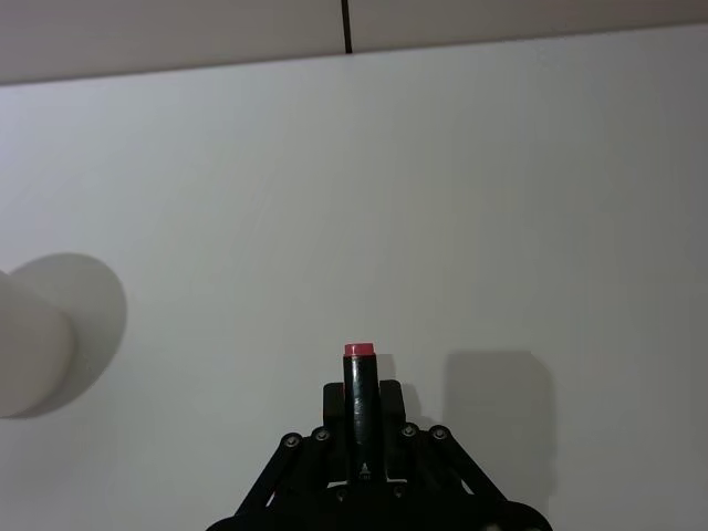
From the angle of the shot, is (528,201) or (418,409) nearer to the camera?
(418,409)

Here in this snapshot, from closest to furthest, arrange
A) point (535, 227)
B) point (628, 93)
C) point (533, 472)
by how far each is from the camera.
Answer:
point (533, 472)
point (535, 227)
point (628, 93)

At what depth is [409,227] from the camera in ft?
0.81

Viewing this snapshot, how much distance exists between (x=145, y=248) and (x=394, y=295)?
14.3cm

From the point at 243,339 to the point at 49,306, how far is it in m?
0.11

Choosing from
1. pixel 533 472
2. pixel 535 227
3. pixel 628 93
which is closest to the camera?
pixel 533 472

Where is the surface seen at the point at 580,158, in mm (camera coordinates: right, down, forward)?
(139, -65, 262)

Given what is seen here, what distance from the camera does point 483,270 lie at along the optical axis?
0.24 metres

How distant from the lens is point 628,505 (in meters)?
0.21

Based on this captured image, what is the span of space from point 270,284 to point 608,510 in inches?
8.07

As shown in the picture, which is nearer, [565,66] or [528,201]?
[528,201]

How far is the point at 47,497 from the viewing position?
204 millimetres

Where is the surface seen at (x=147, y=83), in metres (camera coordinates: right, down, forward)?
(-0.136, -0.122, 0.289)

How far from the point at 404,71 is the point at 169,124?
15.6 centimetres

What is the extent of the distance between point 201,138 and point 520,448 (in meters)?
0.25

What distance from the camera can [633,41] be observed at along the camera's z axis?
0.29 m

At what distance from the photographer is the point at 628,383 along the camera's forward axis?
227mm

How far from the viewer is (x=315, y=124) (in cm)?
27.4

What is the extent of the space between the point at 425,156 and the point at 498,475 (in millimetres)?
179

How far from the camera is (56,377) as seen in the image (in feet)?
0.72

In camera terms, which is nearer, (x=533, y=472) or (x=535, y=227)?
(x=533, y=472)

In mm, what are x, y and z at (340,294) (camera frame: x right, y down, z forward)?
(-6, 16, 237)

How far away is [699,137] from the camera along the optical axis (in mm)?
264
